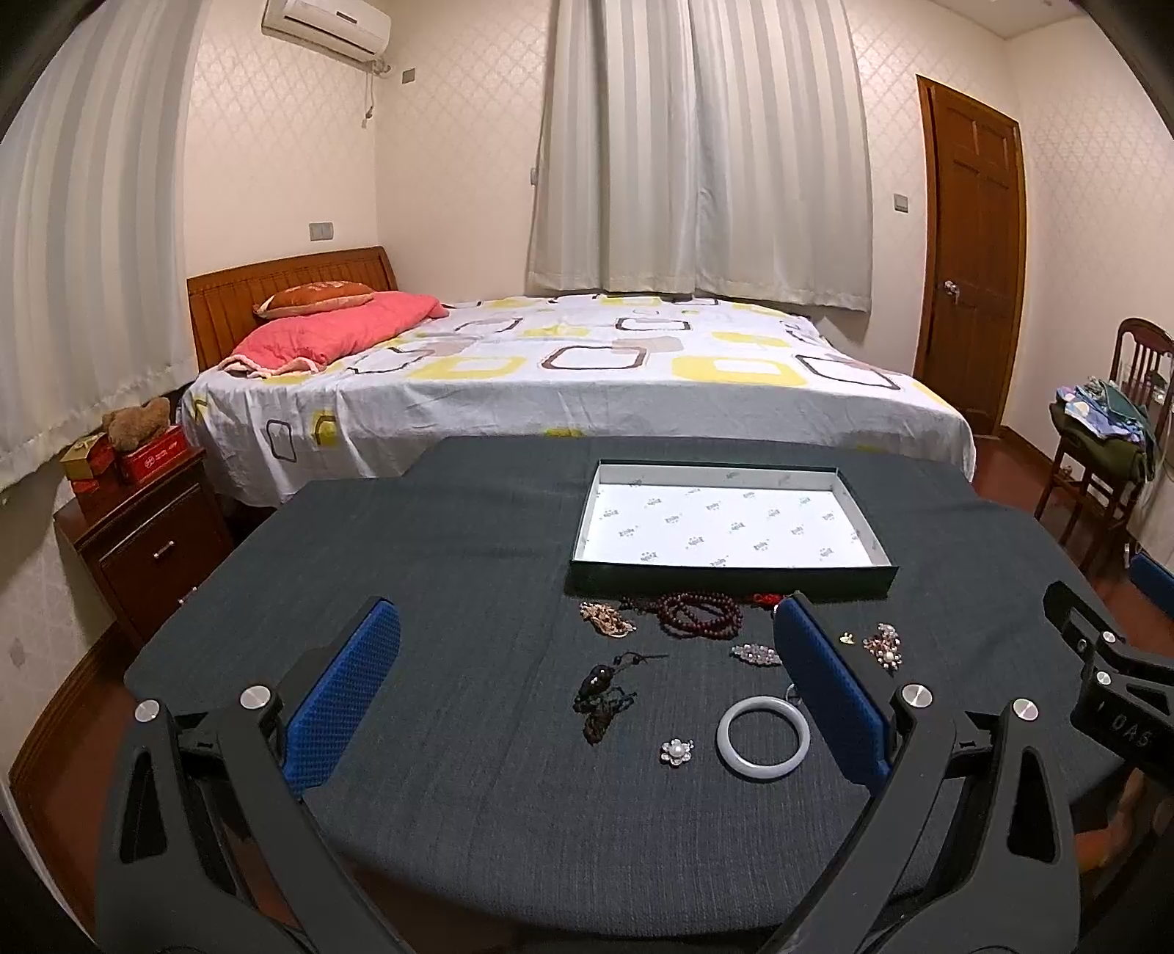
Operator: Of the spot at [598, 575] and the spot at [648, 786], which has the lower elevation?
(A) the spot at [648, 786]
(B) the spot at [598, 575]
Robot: (A) the spot at [648, 786]
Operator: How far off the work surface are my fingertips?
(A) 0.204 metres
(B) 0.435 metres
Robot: (A) 0.204 metres
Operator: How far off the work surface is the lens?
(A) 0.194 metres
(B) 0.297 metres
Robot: (B) 0.297 metres
